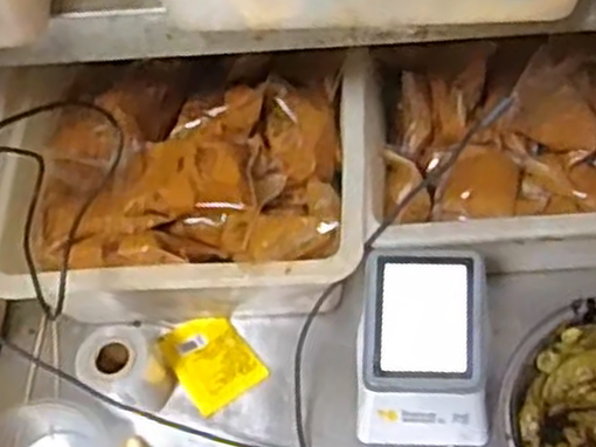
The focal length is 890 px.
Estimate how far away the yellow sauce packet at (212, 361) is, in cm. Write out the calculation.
Opposite edges: (180, 323), (237, 399)
Real span ≈ 7.7 cm
Apparent span = sqrt((237 - 180)^2 + (399 - 323)^2) = 95 px
Distance = focal length * real span / apparent span = 890 * 7.7 / 95 = 72.1 cm
